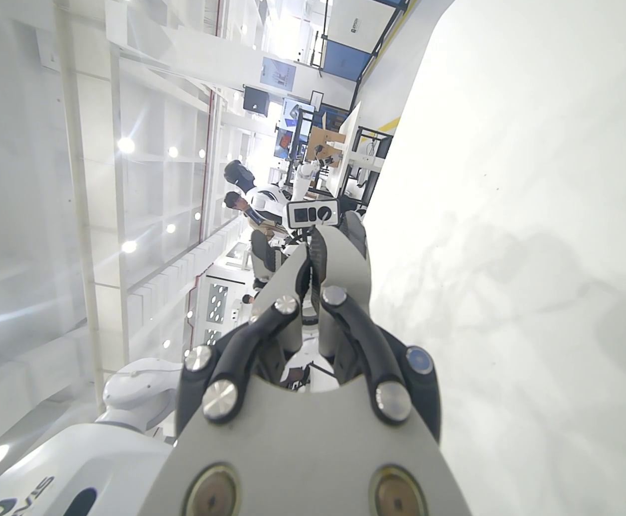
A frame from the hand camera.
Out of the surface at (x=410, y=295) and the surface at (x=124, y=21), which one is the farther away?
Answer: the surface at (x=124, y=21)
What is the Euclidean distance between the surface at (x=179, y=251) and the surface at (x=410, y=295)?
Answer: 5.665 m
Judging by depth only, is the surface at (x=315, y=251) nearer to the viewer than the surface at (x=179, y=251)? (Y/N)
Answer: Y
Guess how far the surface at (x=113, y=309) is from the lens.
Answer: 3.667 m
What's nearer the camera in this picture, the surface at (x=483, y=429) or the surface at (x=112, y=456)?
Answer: the surface at (x=483, y=429)
